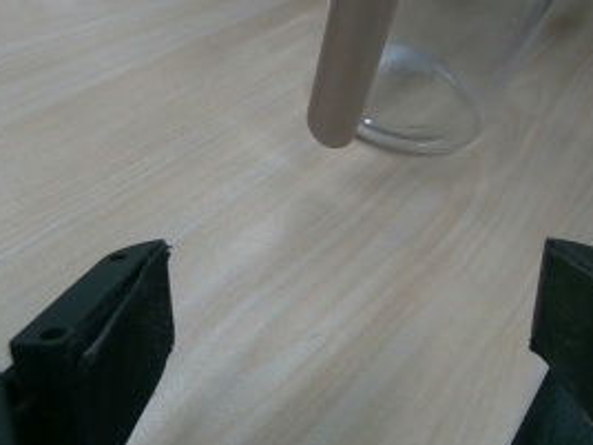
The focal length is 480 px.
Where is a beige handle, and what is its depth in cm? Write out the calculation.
Location: (359, 5)
Edge pixels: (324, 41), (379, 59)
Size in the image = sqrt((379 - 324)^2 + (59 - 41)^2) = 58 px
Physical size: about 1.6 cm
Depth = focal length * physical size / size in the image = 480 * 1.6 / 58 = 13.2 cm
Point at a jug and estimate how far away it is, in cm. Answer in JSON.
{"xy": [432, 25], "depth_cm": 15.0}
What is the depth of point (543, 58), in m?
0.261
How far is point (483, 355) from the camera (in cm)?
14.3
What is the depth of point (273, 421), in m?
0.121
